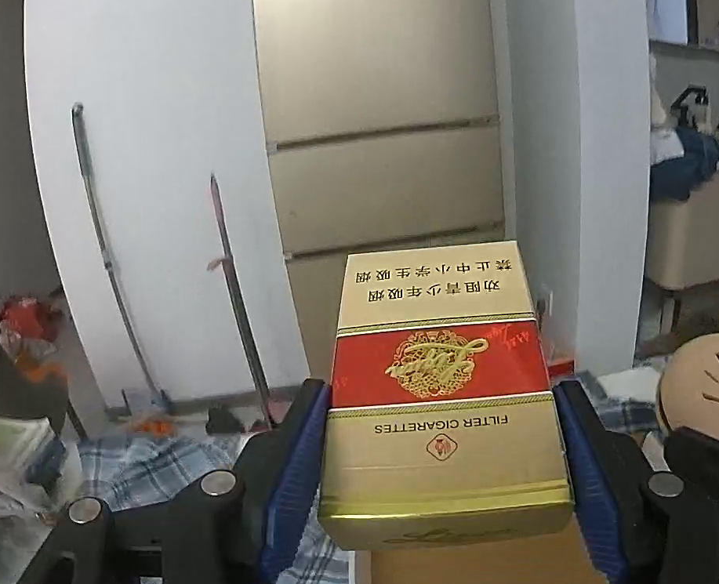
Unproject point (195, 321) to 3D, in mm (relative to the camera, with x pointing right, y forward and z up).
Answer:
(-596, 1675, -108)

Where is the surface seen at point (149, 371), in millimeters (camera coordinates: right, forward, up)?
(-825, 1735, -312)

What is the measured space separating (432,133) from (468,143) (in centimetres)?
8.7

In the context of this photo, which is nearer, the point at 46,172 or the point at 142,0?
the point at 142,0

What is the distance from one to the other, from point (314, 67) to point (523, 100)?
0.802 metres

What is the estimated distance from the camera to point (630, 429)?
378mm

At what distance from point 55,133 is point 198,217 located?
2.085 feet

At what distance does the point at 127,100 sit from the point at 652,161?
1.665m

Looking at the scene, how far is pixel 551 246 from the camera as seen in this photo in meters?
1.416

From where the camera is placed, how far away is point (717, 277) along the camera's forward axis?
131.2 centimetres

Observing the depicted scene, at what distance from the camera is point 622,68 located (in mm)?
1048

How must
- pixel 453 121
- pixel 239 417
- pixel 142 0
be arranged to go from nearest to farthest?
pixel 453 121 < pixel 142 0 < pixel 239 417

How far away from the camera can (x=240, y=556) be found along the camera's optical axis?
0.070 metres

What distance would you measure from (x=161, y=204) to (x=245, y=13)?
670 millimetres

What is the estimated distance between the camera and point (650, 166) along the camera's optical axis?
1192 millimetres

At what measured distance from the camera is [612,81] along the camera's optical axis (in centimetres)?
106.2

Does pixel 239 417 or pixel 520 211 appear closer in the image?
pixel 520 211

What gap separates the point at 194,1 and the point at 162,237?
2.570ft

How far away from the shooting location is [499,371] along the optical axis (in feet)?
0.382

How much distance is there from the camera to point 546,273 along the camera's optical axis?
4.899ft

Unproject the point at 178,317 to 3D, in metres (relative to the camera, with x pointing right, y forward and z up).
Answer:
(-0.660, 1.662, -0.095)

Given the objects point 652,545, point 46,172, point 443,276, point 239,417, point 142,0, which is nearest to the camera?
point 652,545

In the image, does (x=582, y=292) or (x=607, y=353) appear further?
(x=607, y=353)
